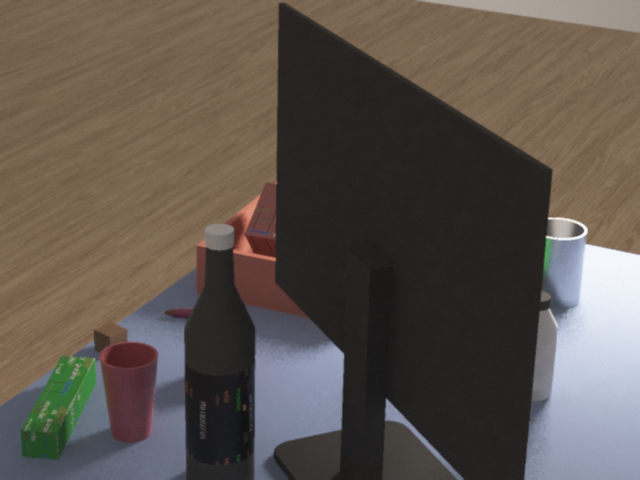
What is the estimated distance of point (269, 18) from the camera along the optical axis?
639.3 cm

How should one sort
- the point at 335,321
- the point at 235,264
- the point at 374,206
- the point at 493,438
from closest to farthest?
the point at 493,438
the point at 374,206
the point at 335,321
the point at 235,264

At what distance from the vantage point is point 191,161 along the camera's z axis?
4.78 m

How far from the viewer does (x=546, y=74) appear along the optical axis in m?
5.74

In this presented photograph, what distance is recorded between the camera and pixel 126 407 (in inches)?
66.94

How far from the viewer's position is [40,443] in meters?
1.68

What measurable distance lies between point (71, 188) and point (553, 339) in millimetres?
2932

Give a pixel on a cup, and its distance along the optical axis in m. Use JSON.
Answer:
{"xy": [129, 389], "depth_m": 1.688}

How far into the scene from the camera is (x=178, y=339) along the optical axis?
6.446 feet

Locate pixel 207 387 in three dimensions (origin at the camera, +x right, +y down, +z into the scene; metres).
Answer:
(-0.119, 0.156, 1.575)

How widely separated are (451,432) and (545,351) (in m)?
0.39

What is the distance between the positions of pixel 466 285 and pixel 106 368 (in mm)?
496

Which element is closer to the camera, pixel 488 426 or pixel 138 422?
pixel 488 426

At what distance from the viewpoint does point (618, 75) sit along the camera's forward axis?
18.865ft

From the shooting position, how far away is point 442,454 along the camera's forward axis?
147.7 centimetres

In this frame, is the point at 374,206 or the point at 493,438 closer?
the point at 493,438

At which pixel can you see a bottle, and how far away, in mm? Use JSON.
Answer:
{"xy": [219, 371], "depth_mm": 1565}

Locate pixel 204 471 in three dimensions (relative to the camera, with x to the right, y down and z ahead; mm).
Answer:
(-125, 251, 1618)

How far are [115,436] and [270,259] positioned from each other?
1.301ft
